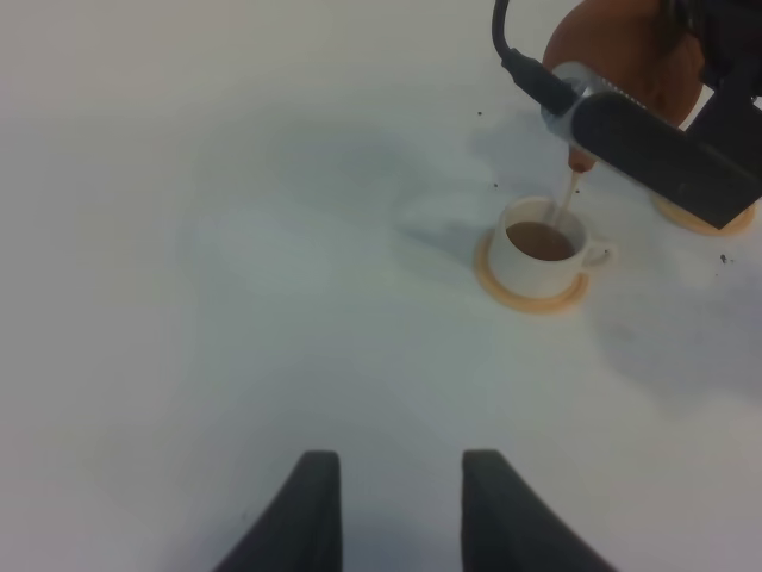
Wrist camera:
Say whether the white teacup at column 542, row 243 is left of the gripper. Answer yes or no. no
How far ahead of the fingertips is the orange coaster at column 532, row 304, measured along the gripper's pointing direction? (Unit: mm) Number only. 312
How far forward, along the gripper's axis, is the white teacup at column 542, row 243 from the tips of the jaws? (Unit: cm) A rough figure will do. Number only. 33
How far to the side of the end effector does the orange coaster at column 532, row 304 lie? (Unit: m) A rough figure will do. right 0.09
